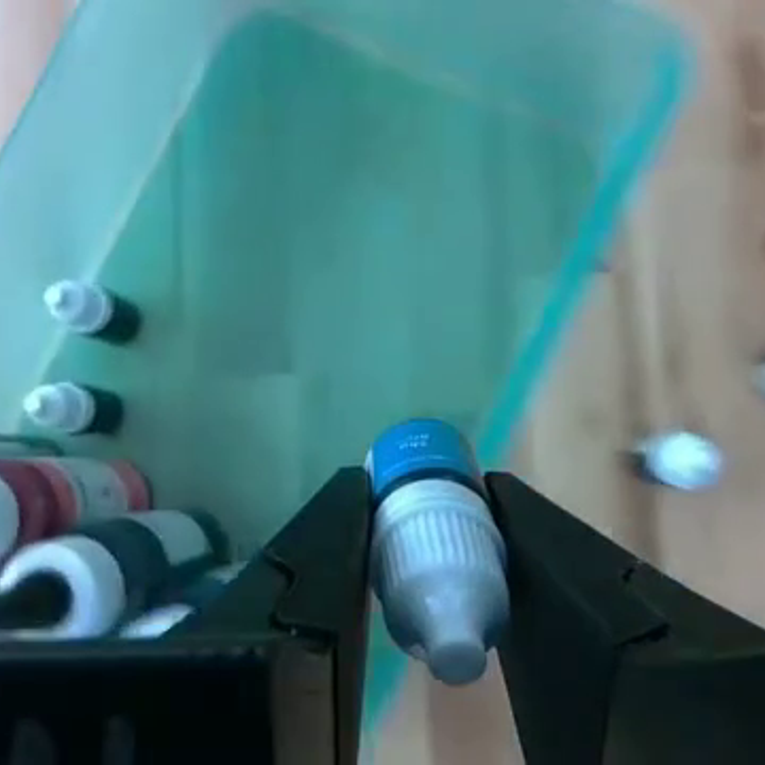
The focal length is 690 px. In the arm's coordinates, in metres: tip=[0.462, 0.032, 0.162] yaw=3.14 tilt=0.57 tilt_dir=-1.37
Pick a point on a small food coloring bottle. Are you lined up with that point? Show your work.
Small food coloring bottle: at (434, 574)
Where the gripper would land: (442, 509)
Error right in the picture: about 0.000 m
Error up in the picture: about -0.008 m
Picture right, in the arm's axes = (cos(yaw), sin(yaw)) = (cos(3.14), sin(3.14)) = (-1.000, 0.002)
Picture up, in the arm's axes = (-sin(yaw), cos(yaw)) = (-0.002, -1.000)
Move = error right * picture right + error up * picture up = 0.000 * (-1.000, 0.002) + (-0.008) * (-0.002, -1.000) = (0.000, 0.008) m
Goal = tip + move = (0.462, 0.032) + (0.000, 0.008) = (0.462, 0.040) m
Length of the move = sqrt(0.000^2 + 0.008^2) = 0.008 m
Lined up (within 0.02 m)? 0.008 < 0.02, so yes
